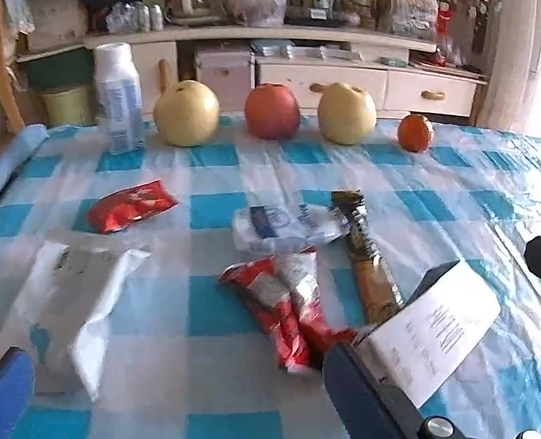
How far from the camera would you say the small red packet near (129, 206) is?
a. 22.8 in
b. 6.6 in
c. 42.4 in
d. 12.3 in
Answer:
d
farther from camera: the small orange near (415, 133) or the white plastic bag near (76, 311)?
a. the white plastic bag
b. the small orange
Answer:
b
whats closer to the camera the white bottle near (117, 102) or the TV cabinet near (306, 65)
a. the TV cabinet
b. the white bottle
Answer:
b
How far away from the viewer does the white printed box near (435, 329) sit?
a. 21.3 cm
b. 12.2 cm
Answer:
a
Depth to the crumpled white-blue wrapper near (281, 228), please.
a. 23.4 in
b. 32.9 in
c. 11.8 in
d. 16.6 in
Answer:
c
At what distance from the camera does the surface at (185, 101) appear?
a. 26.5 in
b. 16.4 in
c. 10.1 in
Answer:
b
